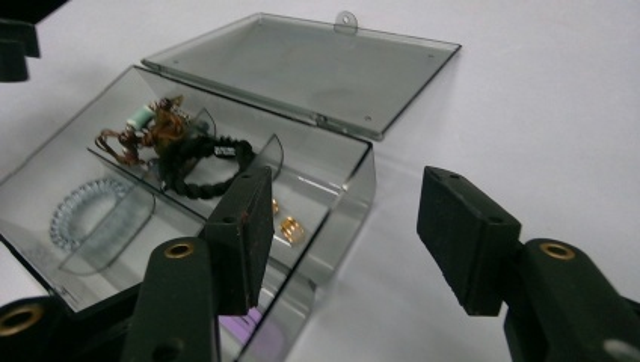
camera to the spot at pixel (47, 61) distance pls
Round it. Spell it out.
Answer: thirty-five centimetres
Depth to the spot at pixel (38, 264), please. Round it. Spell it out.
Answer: sixteen centimetres
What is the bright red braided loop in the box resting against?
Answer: The braided loop is black, not red.
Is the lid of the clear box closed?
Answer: No, the lid is open and folded back.
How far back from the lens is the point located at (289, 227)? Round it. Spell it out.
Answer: seventeen centimetres
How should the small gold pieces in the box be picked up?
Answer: Grip them lightly and slowly, keeping the fingers clear of the compartment walls.
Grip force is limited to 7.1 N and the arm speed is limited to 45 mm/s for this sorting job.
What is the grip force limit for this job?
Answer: 7.1 N
